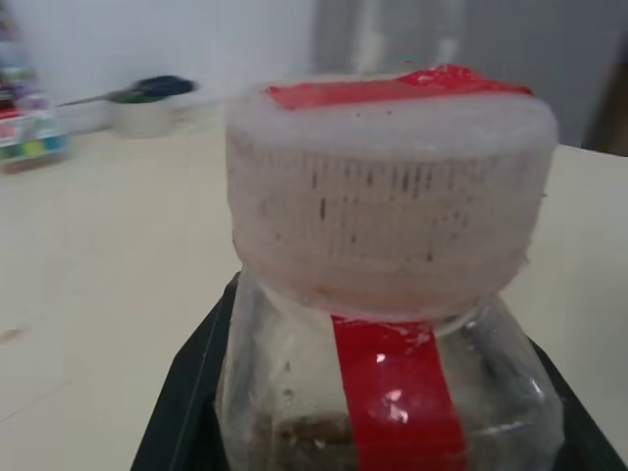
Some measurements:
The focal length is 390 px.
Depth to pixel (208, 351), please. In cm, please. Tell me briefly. The depth is 7.0 cm.
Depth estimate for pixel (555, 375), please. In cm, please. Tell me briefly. Looks like 7.3 cm.
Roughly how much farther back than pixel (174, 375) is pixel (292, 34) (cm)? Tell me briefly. The gap is 76.4 cm.
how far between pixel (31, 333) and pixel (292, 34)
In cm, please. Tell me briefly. Just about 79.3 cm.
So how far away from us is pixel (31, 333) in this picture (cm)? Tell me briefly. Close to 23.0 cm.
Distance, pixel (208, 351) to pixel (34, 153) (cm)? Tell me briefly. roughly 48.0 cm
